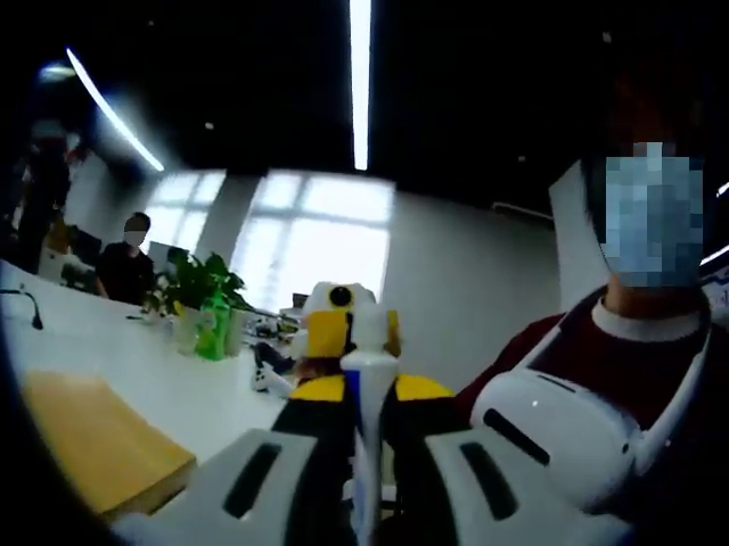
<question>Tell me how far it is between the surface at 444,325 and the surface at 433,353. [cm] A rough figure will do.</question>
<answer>30 centimetres</answer>
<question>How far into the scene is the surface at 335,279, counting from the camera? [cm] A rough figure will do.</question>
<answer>243 centimetres</answer>
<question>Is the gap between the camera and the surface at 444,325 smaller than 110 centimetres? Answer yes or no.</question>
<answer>No</answer>
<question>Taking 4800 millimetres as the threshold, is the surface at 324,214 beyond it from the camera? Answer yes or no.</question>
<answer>No</answer>
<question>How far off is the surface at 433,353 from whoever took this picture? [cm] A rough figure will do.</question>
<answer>222 centimetres</answer>
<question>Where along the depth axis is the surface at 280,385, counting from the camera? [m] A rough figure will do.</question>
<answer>0.48 metres</answer>
